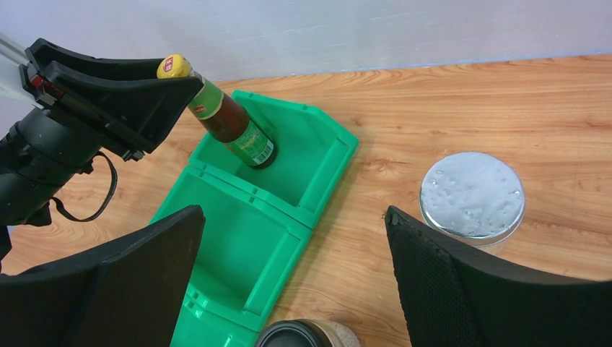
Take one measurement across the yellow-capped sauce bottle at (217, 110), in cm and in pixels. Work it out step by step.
True span ~ 4.5 cm
Edge pixels: (203, 125), (231, 97)
Apparent span = sqrt((231 - 203)**2 + (125 - 97)**2) = 40 px
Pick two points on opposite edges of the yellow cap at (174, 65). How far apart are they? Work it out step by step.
True span ~ 3.2 cm
Edge pixels: (158, 67), (190, 64)
Apparent span = sqrt((190 - 158)**2 + (67 - 64)**2) = 32 px
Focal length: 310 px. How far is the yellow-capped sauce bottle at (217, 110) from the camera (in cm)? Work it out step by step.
Distance from the camera = focal length * true span / apparent span = 310 * 4.5 / 40 = 34.9 cm
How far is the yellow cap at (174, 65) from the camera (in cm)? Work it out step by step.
Distance from the camera = focal length * true span / apparent span = 310 * 3.2 / 32 = 31.0 cm
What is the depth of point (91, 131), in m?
0.253
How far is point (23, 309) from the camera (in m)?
0.058
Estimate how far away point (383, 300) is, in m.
0.315
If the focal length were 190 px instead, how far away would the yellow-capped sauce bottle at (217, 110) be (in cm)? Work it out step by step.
Distance from the camera = focal length * true span / apparent span = 190 * 4.5 / 40 = 21.4 cm
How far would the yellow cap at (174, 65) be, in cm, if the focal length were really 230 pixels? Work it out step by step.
Distance from the camera = focal length * true span / apparent span = 230 * 3.2 / 32 = 23.0 cm
